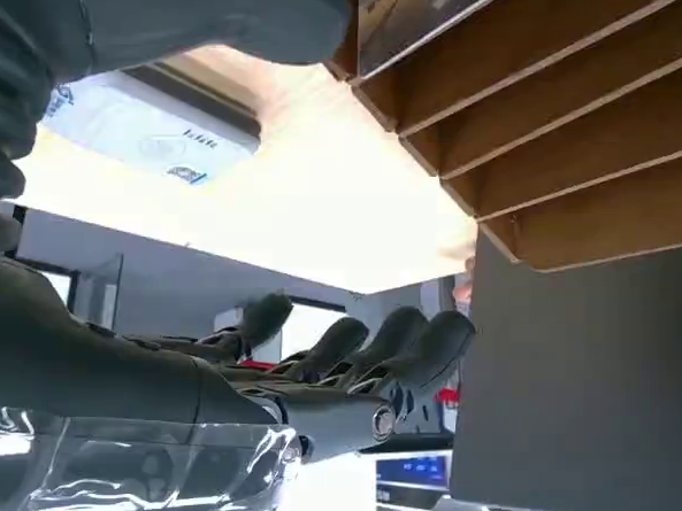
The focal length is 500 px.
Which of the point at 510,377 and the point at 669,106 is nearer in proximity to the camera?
the point at 669,106

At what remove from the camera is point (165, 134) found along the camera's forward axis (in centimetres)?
31.6

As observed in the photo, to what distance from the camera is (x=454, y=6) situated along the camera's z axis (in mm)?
110

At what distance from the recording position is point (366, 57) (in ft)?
0.424

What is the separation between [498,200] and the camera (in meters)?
0.197

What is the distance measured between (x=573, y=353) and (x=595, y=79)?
16.4 cm

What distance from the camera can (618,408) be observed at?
238mm

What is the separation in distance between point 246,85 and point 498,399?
237 millimetres

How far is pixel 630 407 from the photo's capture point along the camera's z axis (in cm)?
23.5

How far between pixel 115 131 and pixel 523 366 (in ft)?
0.932

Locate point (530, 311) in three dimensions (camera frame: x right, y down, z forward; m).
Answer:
(0.113, 0.034, 0.293)

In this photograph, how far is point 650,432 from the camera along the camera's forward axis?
0.738 feet

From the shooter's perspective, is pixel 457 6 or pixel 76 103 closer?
pixel 457 6

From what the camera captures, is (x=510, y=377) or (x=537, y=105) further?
(x=510, y=377)

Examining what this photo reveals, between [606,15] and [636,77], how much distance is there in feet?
0.067

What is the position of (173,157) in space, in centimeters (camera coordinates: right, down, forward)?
(-11.5, -6.7, 34.4)

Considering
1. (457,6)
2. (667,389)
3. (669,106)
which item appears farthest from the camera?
(667,389)

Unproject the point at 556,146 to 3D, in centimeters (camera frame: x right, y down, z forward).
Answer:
(8.1, -4.1, 18.4)

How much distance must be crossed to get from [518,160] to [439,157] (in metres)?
0.032

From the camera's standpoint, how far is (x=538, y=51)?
146 millimetres

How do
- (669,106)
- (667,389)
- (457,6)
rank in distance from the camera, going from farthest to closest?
(667,389) → (669,106) → (457,6)

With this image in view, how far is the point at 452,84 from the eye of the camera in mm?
168

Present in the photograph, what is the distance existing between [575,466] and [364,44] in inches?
8.69
